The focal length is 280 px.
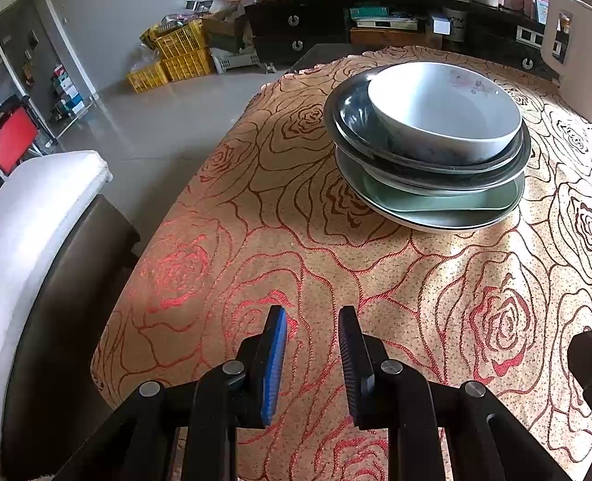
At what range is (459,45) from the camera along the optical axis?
0.932 m

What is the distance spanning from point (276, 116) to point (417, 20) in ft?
3.779

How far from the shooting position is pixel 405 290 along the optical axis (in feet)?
0.596

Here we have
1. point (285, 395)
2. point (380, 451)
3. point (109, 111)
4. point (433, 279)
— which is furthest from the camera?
point (109, 111)

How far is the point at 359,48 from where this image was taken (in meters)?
0.456

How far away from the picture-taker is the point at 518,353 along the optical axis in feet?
0.443

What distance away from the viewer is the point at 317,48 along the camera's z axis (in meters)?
0.492

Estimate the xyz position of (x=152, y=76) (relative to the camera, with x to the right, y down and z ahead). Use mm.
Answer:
(-1161, -1296, 1729)

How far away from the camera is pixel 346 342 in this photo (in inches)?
3.68

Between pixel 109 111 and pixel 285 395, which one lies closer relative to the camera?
pixel 285 395

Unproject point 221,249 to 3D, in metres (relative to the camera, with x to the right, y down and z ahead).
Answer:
(-0.064, 0.007, 0.234)

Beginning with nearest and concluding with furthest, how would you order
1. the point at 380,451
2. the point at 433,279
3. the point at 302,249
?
1. the point at 380,451
2. the point at 433,279
3. the point at 302,249

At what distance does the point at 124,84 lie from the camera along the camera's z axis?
2203 mm

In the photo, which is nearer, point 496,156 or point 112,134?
point 496,156

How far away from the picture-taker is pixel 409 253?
19.7 centimetres

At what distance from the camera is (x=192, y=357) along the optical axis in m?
0.184

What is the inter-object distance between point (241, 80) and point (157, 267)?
1548mm

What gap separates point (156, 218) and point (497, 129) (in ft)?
3.385

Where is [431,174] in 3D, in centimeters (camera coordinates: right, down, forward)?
(8.0, -3.9, 14.8)

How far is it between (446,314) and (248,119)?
0.324m

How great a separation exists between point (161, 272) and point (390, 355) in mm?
202

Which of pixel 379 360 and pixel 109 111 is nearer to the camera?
pixel 379 360

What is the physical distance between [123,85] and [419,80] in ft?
10.548
